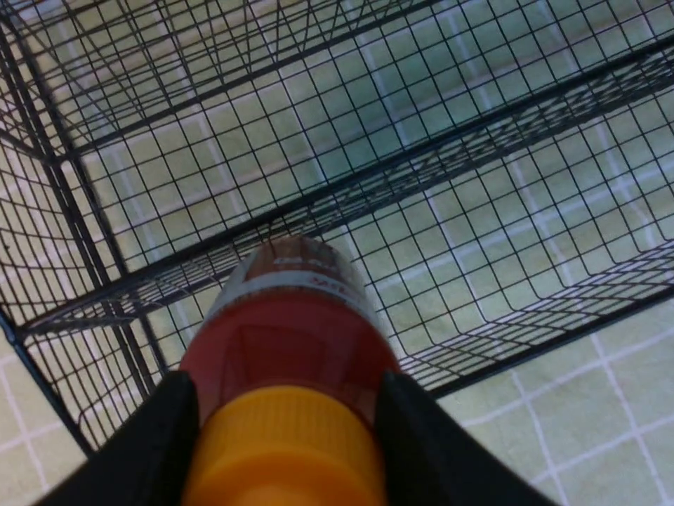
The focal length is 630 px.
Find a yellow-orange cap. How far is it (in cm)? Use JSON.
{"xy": [288, 452], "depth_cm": 8.6}
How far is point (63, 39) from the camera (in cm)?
33.5
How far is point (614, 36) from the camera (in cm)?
34.8
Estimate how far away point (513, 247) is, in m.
0.339
